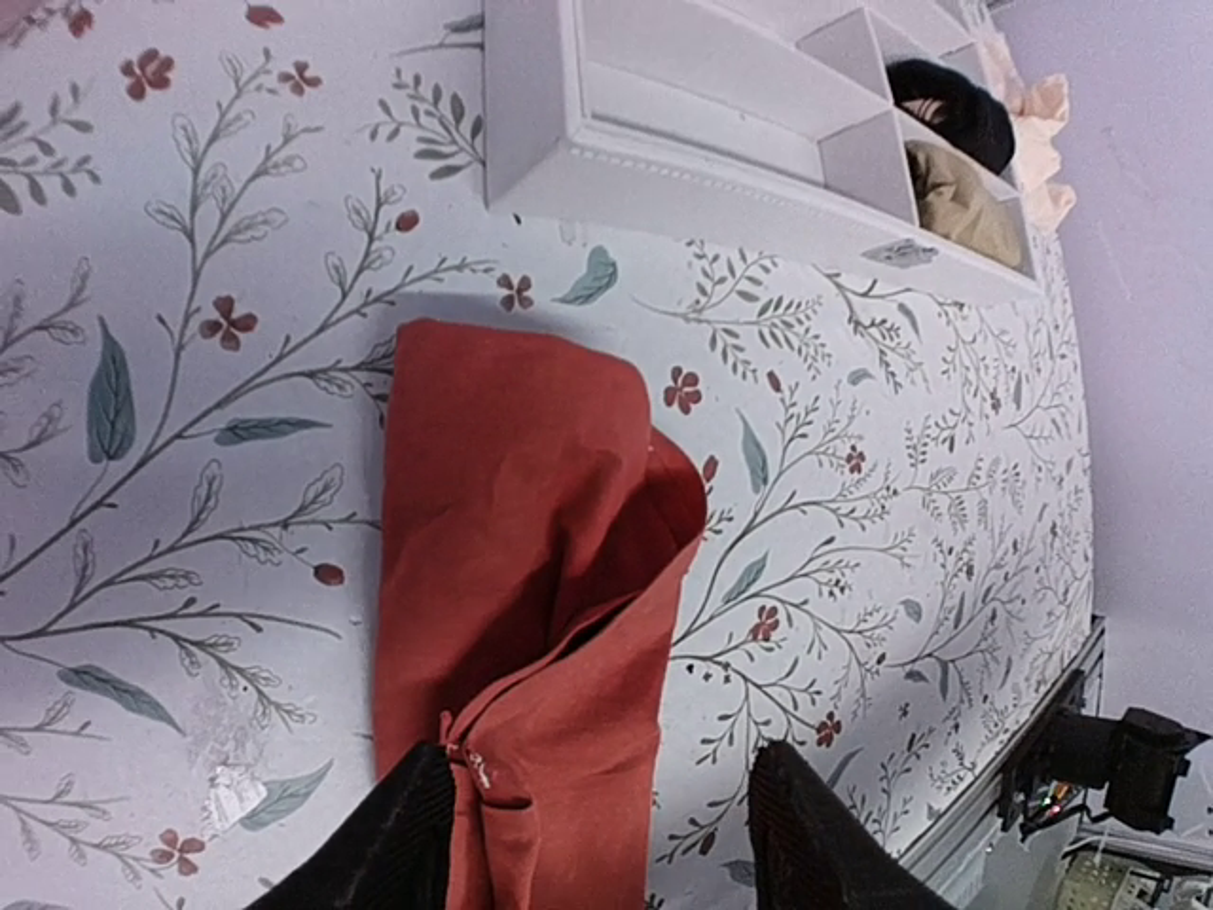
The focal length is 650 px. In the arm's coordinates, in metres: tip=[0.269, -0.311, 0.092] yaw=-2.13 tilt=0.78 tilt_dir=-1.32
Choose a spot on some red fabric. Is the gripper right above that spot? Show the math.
Red fabric: at (544, 512)
Spot straight below the gripper: (445, 673)
Offset right in the image ≈ 0.027 m
Offset up in the image ≈ 0.042 m
Image right, in the arm's axes = (cos(yaw), sin(yaw)) = (cos(-2.13), sin(-2.13)) = (-0.531, -0.848)
Image up, in the arm's axes = (-sin(yaw), cos(yaw)) = (0.848, -0.531)
Move = offset right × image right + offset up × image up = 0.027 × (-0.531, -0.848) + 0.042 × (0.848, -0.531) = (0.021, -0.045) m
Target = tip + move = (0.269, -0.311) + (0.021, -0.045) = (0.290, -0.356) m
Length of the move = √(0.021² + (-0.045)²) = 0.050 m
Lined up (within 0.02 m)? 0.050 ≥ 0.02, so no
